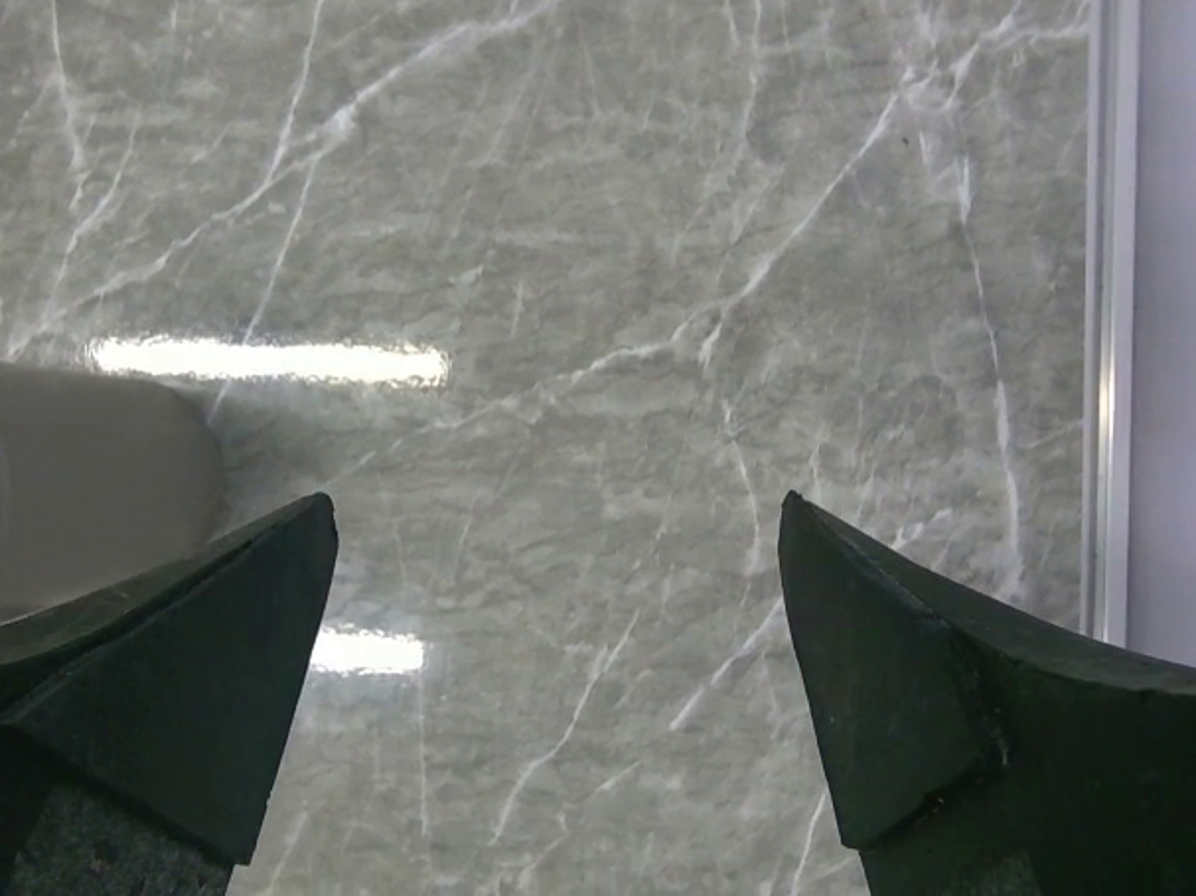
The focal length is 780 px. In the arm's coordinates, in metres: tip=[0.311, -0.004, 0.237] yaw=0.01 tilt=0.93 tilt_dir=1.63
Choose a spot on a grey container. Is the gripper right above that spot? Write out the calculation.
Grey container: pixel (75, 480)
Where the gripper would land: (606, 481)
Error right in the image: about -0.191 m
Error up in the image: about 0.002 m
Image right, in the arm's axes = (cos(yaw), sin(yaw)) = (cos(0.01), sin(0.01)) = (1.000, 0.010)
Image up, in the arm's axes = (-sin(yaw), cos(yaw)) = (-0.010, 1.000)
Move = error right * image right + error up * image up = -0.191 * (1.000, 0.010) + 0.002 * (-0.010, 1.000) = (-0.191, 0.000) m
Goal = tip + move = (0.311, -0.004) + (-0.191, 0.000) = (0.120, -0.004) m
Length of the move = sqrt((-0.191)^2 + 0.000^2) = 0.191 m
Lined up (within 0.02 m)? 0.191 >= 0.02, so no
